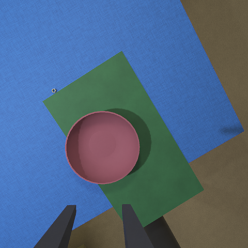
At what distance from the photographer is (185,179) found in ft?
1.712

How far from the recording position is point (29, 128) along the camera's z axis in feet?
1.492

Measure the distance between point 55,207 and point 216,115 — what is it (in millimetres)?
510

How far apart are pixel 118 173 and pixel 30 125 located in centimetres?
26.1

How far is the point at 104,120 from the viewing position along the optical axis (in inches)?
18.07

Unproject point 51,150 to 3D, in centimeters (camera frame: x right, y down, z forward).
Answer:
(-19.5, 7.1, 46.8)

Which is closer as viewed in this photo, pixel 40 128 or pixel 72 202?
pixel 40 128

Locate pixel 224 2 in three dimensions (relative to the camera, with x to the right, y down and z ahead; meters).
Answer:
(0.739, -0.897, 1.393)

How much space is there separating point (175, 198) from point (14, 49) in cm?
58.6

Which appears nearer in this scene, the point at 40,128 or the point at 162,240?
the point at 40,128

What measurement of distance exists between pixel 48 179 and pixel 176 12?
1.820ft

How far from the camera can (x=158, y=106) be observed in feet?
1.616

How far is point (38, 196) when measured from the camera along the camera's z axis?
0.476 meters

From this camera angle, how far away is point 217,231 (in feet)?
5.189

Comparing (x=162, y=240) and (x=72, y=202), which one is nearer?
(x=72, y=202)

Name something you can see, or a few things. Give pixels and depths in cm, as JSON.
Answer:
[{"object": "bowl", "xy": [102, 147], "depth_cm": 47.9}]

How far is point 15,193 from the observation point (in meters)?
0.467

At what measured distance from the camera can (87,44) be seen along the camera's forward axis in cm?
45.3
